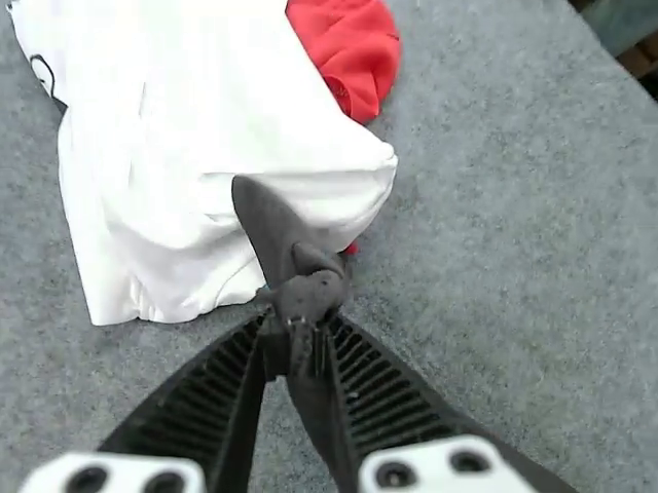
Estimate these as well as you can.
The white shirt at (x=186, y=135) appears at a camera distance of 10.3 inches.
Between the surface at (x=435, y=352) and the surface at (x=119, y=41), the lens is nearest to the surface at (x=119, y=41).
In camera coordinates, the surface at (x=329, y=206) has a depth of 10.2 inches.
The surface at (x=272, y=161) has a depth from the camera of 10.0 inches.
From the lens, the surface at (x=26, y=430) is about 10.8 inches away.
